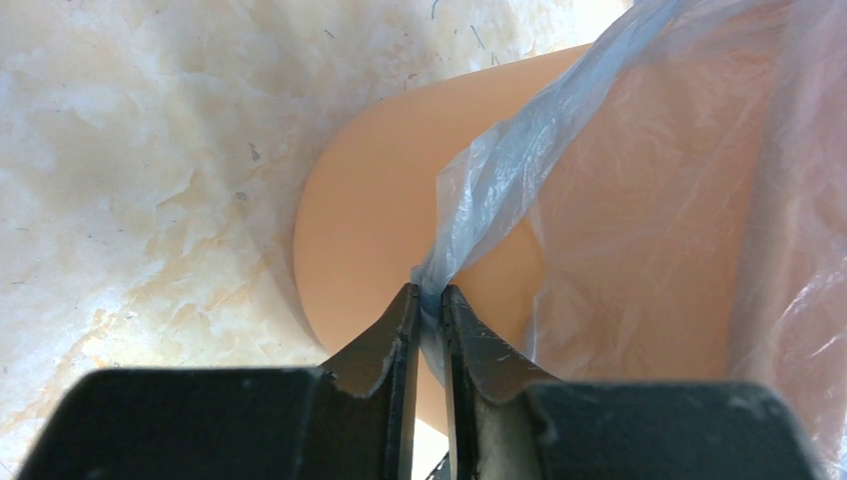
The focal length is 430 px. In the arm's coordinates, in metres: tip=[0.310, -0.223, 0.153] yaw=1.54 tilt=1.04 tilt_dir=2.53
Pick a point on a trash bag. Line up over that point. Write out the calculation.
Trash bag: pixel (665, 160)
Spot straight below the gripper: (263, 261)
Error right in the image ~ 0.043 m
Error up in the image ~ 0.045 m
Image right, in the arm's axes = (cos(yaw), sin(yaw)) = (cos(1.54), sin(1.54)) = (0.031, 1.000)
Image up, in the arm's axes = (-sin(yaw), cos(yaw)) = (-1.000, 0.031)
Move = error right * image right + error up * image up = 0.043 * (0.031, 1.000) + 0.045 * (-1.000, 0.031) = (-0.044, 0.044) m
New position = tip + move = (0.310, -0.223) + (-0.044, 0.044) = (0.266, -0.179) m
Distance to move = sqrt((-0.044)**2 + 0.044**2) = 0.062 m
Already lined up (within 0.02 m)? 0.062 >= 0.02, so no
